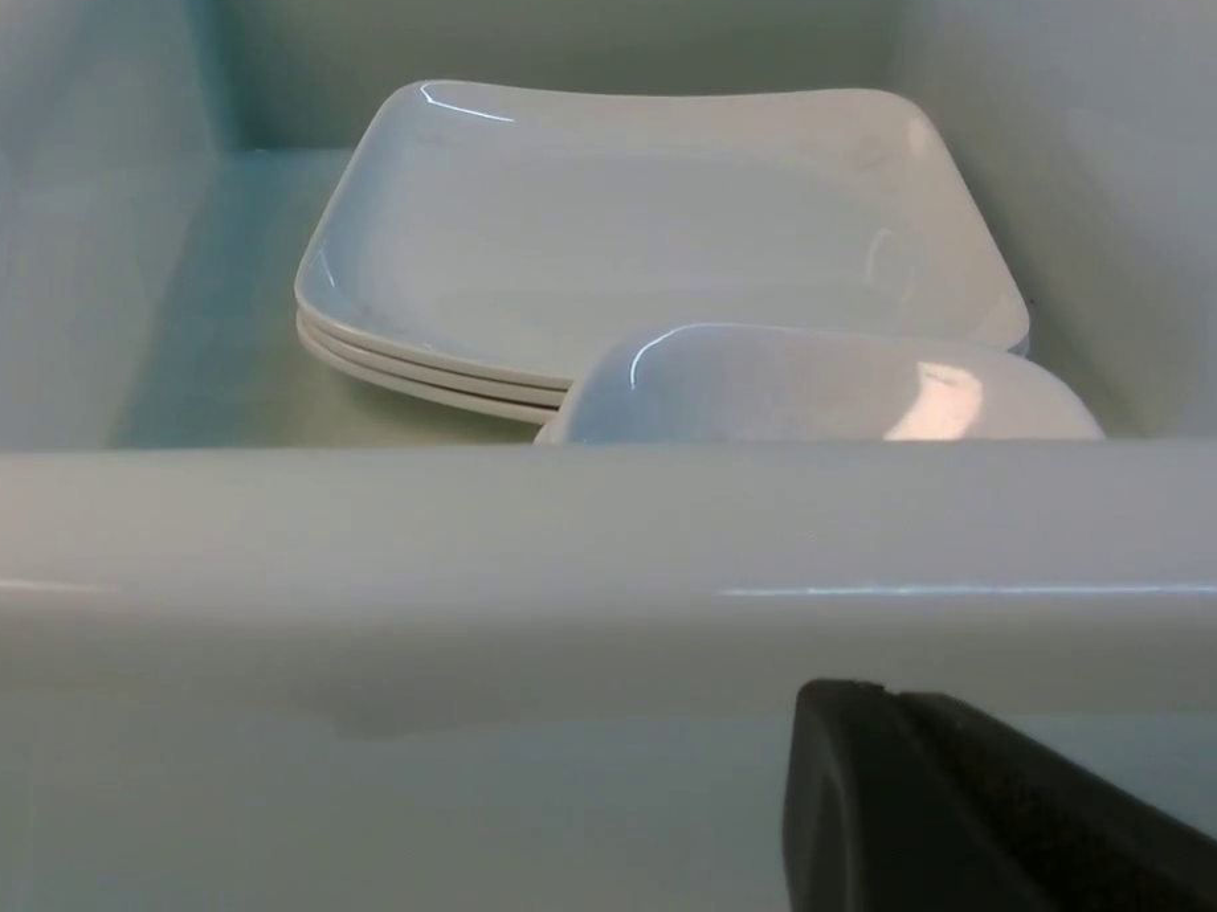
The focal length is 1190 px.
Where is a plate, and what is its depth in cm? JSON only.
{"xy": [550, 221], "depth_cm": 46.3}
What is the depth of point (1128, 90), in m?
0.393
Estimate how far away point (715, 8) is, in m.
0.552
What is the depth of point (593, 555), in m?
0.125
